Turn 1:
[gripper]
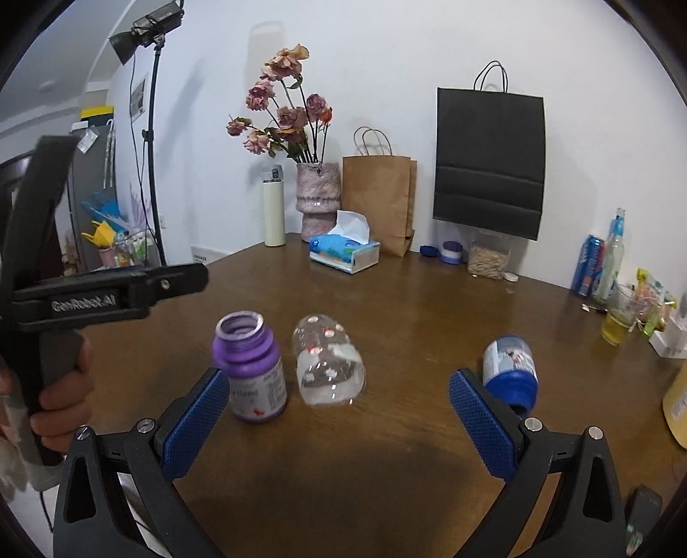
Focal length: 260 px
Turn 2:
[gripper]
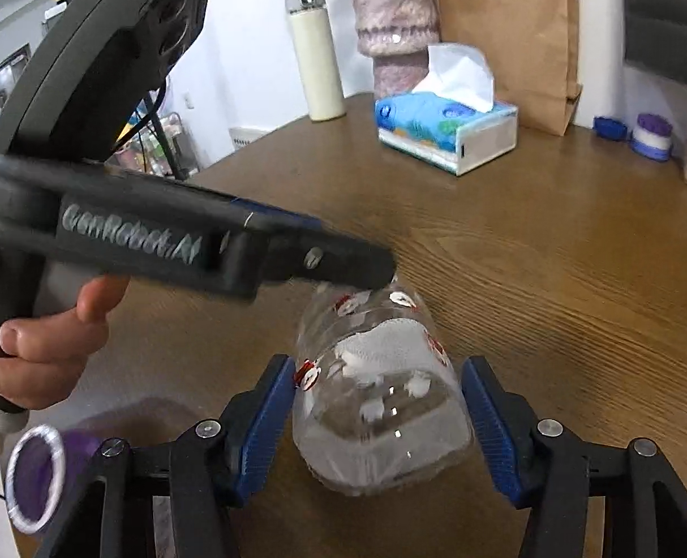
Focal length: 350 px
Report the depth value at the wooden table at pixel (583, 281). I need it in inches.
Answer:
7.6
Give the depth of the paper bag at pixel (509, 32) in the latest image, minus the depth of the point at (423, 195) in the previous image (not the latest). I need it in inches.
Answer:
-13.1
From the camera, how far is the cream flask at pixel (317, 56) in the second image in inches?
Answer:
17.7
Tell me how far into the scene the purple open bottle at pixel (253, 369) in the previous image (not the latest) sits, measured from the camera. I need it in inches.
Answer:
7.9
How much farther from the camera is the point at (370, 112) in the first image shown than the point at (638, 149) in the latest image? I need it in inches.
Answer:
12.6
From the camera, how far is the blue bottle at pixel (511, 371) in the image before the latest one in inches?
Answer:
8.1
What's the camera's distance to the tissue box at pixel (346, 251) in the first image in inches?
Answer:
21.5
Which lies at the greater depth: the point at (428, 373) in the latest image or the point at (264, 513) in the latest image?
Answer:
point at (264, 513) in the latest image
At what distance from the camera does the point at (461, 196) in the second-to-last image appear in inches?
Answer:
19.9
